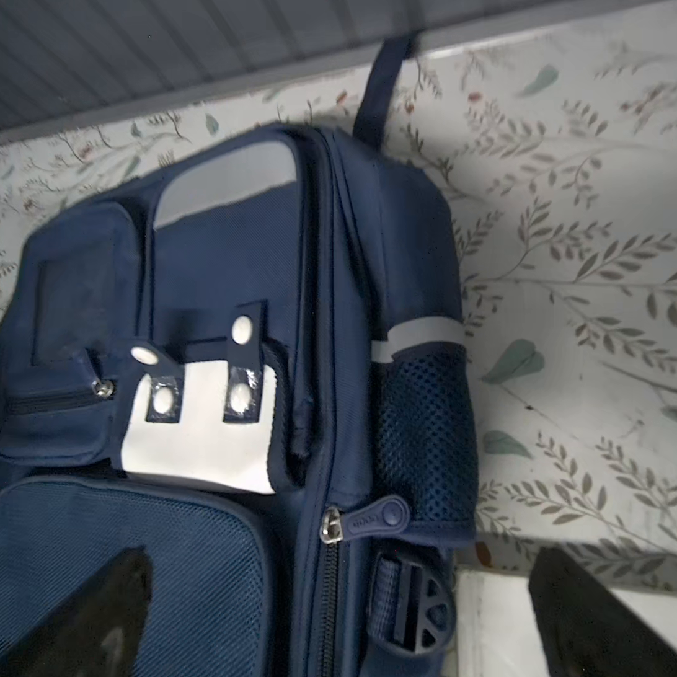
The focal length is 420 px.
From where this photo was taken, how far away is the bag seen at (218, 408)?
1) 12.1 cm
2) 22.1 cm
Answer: 2
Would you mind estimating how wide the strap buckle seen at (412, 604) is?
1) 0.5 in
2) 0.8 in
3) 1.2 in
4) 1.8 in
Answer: 3
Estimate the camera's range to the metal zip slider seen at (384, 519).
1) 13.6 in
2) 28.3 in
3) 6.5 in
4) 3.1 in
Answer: 3
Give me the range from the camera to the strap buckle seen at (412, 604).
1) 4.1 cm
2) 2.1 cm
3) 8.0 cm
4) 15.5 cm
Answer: 4
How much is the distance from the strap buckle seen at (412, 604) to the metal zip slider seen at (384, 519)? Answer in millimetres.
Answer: 29 mm.
